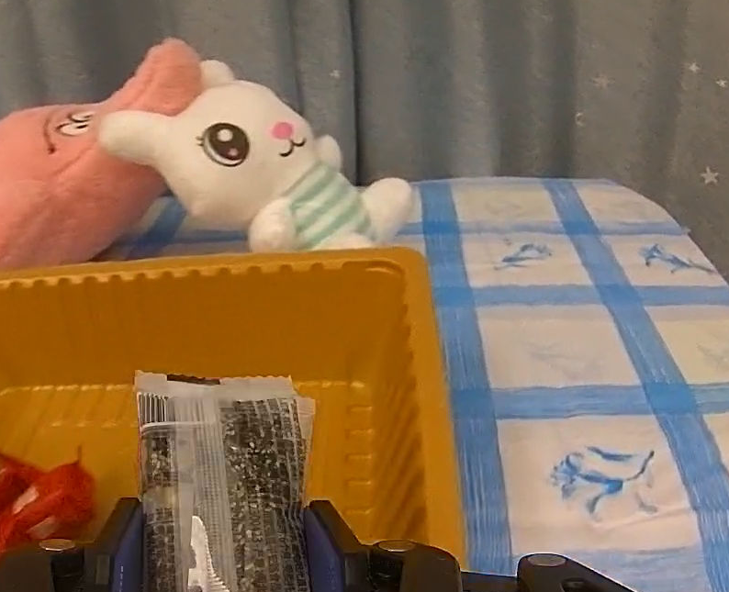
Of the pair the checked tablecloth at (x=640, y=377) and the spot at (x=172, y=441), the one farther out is the checked tablecloth at (x=640, y=377).
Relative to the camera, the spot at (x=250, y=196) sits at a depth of 396 millimetres.
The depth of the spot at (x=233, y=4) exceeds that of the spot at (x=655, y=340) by 160 millimetres.
